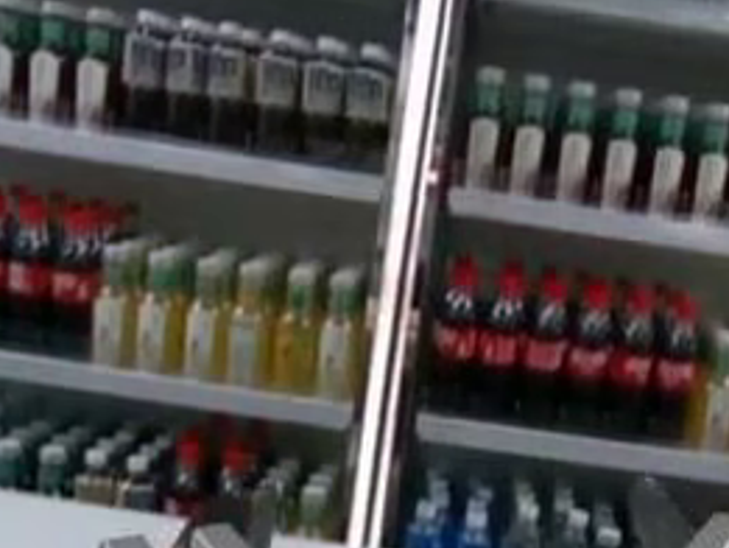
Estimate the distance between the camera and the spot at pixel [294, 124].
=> 1.54 metres
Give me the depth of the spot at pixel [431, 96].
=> 1.35 metres
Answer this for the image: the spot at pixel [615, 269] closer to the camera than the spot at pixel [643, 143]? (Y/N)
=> N
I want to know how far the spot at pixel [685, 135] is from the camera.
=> 1.47 metres
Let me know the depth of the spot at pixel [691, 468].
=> 1.41 metres
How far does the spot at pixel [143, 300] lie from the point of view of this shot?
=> 1.51 metres
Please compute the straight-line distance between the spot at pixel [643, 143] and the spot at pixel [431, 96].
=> 0.38 metres
